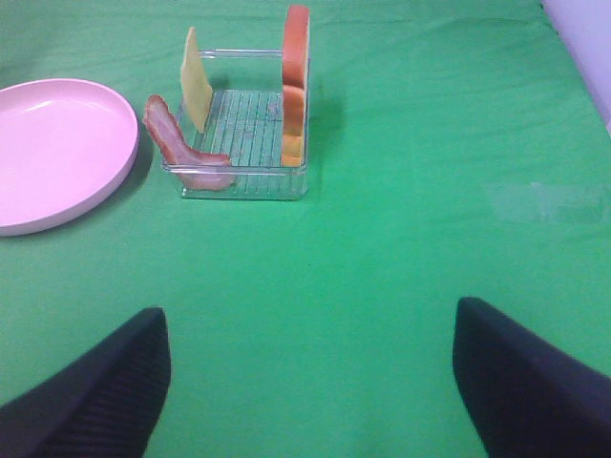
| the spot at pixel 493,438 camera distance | 10 cm |
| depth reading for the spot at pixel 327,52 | 63 cm |
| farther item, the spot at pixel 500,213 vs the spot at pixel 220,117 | the spot at pixel 220,117 |
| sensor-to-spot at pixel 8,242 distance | 43 cm |
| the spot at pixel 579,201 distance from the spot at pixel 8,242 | 54 cm |
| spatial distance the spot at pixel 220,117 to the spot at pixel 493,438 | 49 cm |
